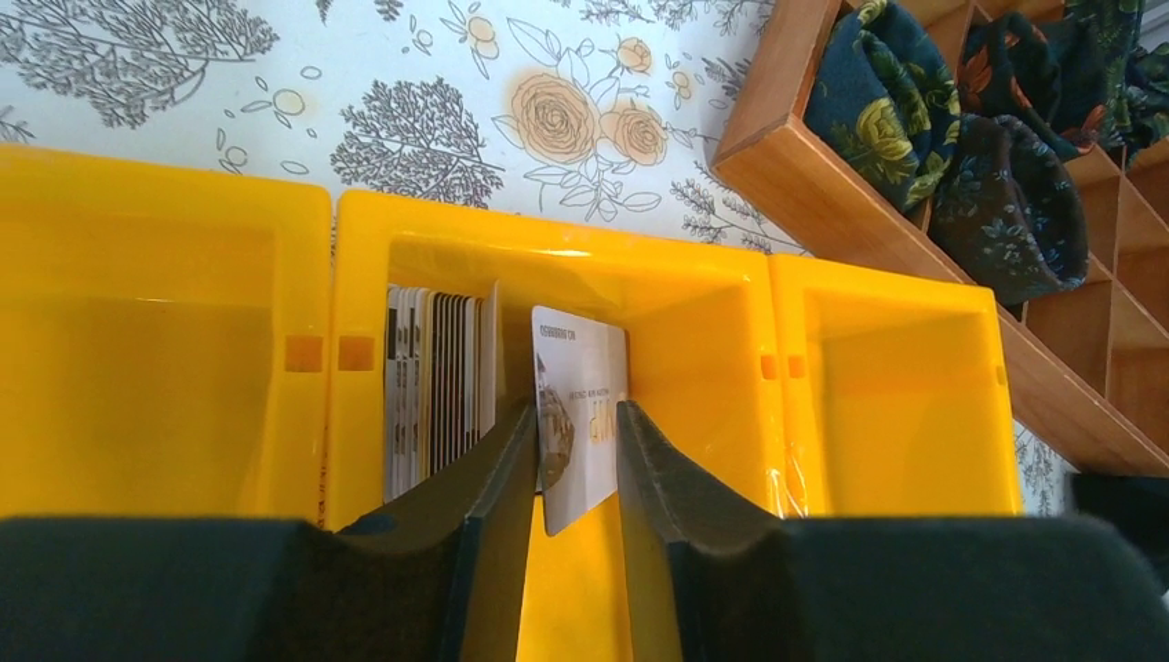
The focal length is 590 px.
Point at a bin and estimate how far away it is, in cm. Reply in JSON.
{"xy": [164, 261], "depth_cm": 13.2}
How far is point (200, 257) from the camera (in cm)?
12.9
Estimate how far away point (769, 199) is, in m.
0.279
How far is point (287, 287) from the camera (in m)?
0.113
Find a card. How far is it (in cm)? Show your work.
Position in the image: (578, 345)
Edge pixels: (578, 317), (588, 509)
Size in the image = √((588 - 578)² + (509 - 317)²) = 192 px
Real size ≈ 5.2 cm
Distance = focal length × real size / size in the image = 590 × 5.2 / 192 = 16.0 cm
